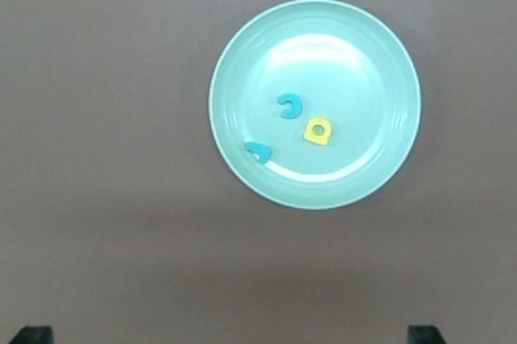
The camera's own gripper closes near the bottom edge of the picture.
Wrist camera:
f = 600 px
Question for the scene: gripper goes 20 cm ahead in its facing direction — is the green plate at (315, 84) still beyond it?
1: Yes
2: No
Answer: 1
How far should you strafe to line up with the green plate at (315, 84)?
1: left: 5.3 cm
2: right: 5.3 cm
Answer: 2
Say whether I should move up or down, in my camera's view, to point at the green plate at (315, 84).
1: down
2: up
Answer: 2
